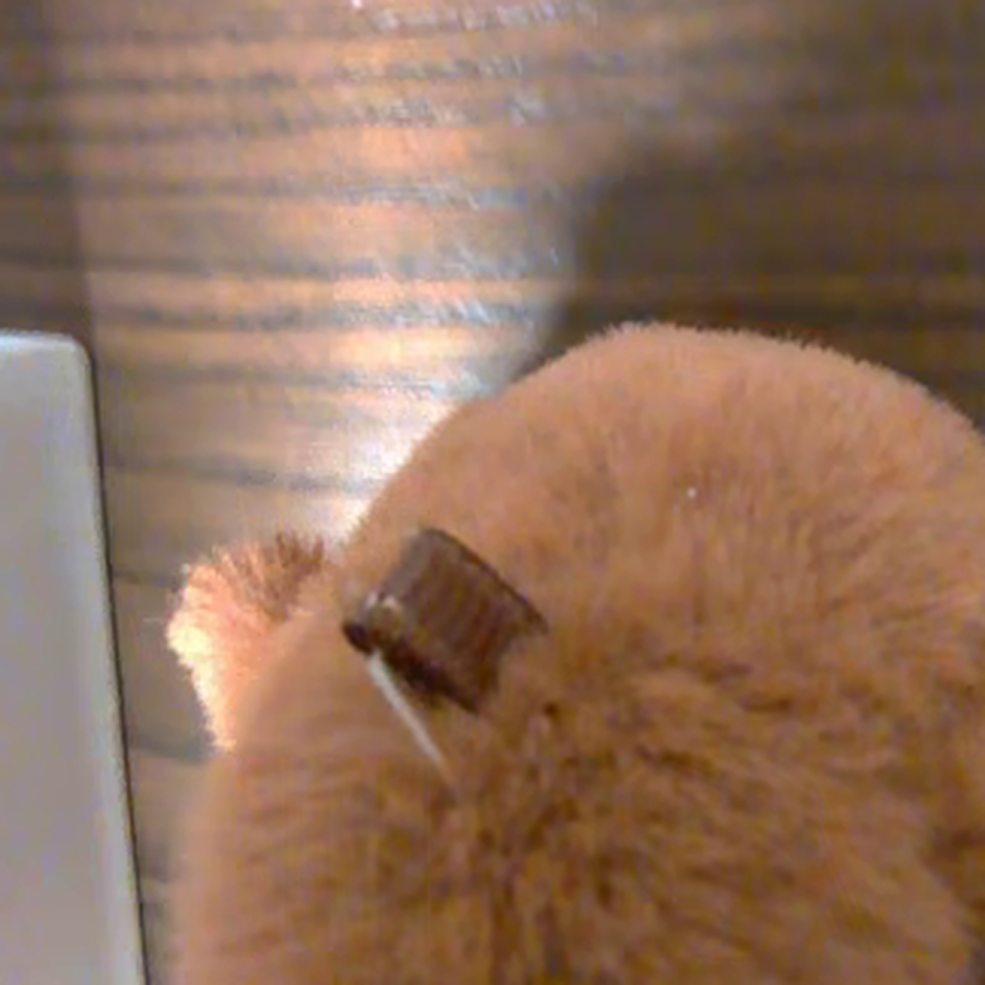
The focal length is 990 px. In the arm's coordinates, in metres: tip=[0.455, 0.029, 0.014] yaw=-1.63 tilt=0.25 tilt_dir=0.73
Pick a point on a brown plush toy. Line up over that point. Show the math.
Brown plush toy: pixel (686, 741)
Where the gripper would land: (652, 757)
Offset right in the picture ~ 0.009 m
Offset up in the picture ~ 0.030 m
Picture right, in the arm's axes = (cos(yaw), sin(yaw)) = (cos(-1.63), sin(-1.63)) = (-0.059, -0.998)
Picture up, in the arm's axes = (-sin(yaw), cos(yaw)) = (0.998, -0.059)
Move = offset right * picture right + offset up * picture up = 0.009 * (-0.059, -0.998) + 0.030 * (0.998, -0.059) = (0.029, -0.011) m
Target = tip + move = (0.455, 0.029) + (0.029, -0.011) = (0.484, 0.018) m
Distance to move = sqrt(0.029**2 + (-0.011)**2) = 0.031 m
Lined up to begin with (within 0.02 m)? 0.031 >= 0.02, so no
